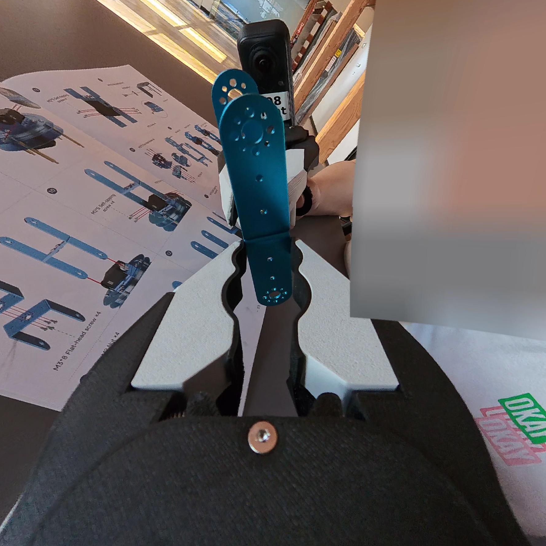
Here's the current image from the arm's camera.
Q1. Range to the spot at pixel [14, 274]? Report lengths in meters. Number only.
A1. 0.136

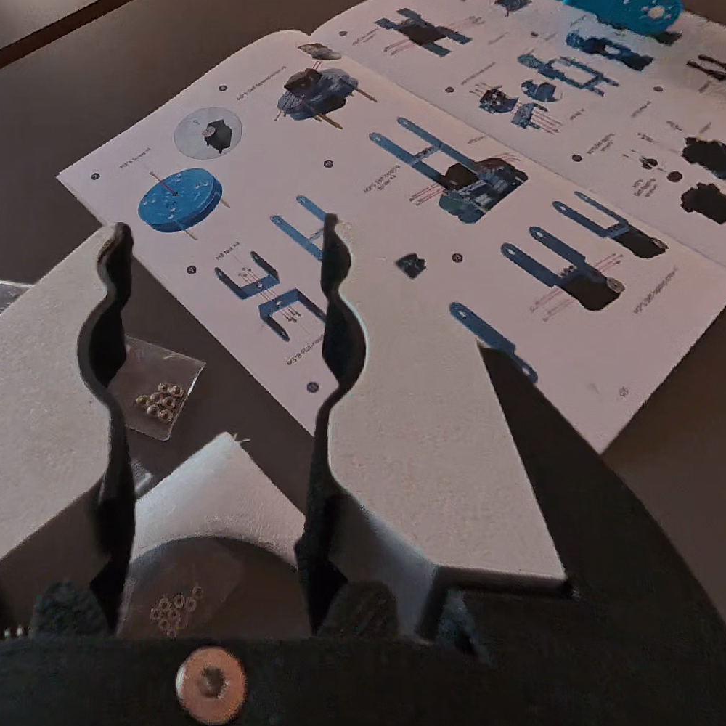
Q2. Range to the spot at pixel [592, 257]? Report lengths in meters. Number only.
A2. 0.305

